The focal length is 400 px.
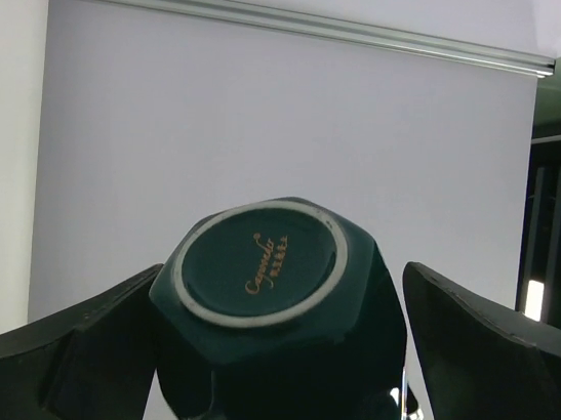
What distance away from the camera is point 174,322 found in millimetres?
99

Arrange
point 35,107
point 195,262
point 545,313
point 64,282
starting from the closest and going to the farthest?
point 195,262
point 35,107
point 64,282
point 545,313

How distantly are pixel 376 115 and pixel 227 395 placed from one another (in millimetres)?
748

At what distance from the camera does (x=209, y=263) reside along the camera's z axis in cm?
11.0

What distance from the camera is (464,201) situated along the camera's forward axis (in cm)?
81.4

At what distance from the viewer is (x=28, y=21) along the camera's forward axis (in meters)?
0.562

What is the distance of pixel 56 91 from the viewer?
68.1cm

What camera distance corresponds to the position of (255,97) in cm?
73.9

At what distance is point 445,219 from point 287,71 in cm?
43.0

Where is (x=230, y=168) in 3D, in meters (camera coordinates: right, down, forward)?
(-0.092, -0.076, 0.737)

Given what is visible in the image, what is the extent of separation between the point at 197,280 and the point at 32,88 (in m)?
0.625

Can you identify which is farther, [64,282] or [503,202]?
[503,202]

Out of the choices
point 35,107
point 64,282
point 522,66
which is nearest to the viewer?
point 35,107

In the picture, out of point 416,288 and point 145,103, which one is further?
point 145,103

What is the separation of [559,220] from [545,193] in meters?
0.194

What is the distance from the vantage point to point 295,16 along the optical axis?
0.729 metres

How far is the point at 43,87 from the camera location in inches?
26.65

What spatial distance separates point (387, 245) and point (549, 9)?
0.467 m

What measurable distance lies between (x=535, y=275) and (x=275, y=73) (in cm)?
209.5

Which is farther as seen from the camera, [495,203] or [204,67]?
[495,203]

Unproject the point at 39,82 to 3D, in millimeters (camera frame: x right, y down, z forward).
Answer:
(-367, -194, 610)

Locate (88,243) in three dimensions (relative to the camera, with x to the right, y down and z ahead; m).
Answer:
(-0.337, 0.059, 0.702)

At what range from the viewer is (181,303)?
0.102 metres
